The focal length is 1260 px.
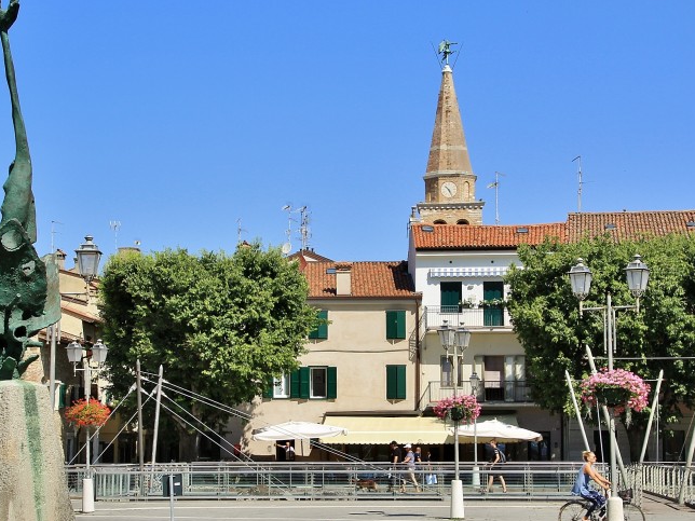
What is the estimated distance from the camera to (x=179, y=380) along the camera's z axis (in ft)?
169

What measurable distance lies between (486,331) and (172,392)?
598 inches

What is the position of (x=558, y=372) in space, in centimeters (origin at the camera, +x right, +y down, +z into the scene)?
(832, 443, 4936)

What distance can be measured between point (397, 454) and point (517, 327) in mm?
7084

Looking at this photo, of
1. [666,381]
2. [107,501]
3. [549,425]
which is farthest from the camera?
[549,425]

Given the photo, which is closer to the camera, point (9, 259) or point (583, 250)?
point (9, 259)

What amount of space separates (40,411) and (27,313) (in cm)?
110

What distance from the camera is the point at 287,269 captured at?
2123 inches

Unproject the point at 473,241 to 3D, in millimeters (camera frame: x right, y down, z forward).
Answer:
(6027, -929, 60143)

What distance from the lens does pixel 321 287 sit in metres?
61.0

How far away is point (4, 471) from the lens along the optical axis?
11.1 meters

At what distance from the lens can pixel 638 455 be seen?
51.4 meters

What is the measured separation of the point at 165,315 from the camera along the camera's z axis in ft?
170

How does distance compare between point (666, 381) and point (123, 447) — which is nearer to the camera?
point (666, 381)

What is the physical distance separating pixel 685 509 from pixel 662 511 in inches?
44.1

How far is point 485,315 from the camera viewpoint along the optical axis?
58.5 meters

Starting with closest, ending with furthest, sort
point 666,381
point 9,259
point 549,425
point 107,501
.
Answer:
point 9,259 < point 107,501 < point 666,381 < point 549,425

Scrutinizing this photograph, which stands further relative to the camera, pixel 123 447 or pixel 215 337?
pixel 123 447

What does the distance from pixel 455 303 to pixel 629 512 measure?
3112cm

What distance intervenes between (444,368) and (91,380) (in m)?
16.3

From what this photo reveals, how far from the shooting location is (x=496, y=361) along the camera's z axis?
58.4m

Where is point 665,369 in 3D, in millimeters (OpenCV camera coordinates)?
(12163, 4172, 47898)

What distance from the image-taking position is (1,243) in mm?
11727
